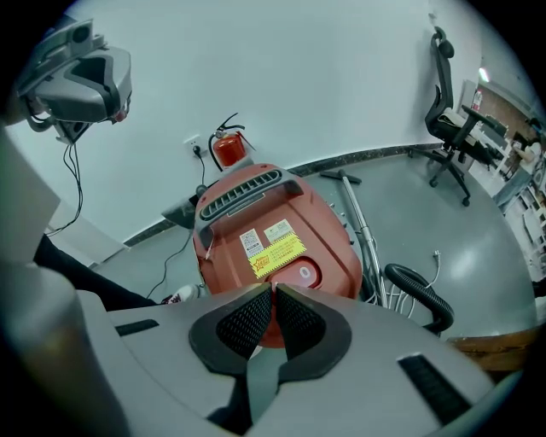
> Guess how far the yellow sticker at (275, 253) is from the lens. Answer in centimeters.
~13.8 cm
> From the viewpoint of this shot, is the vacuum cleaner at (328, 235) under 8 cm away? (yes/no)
no
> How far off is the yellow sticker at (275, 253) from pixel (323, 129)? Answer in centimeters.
~75.9 cm
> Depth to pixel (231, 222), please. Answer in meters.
~0.169 m
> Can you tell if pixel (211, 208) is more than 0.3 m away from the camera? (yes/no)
no
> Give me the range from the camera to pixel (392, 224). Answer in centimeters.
~52.1 cm
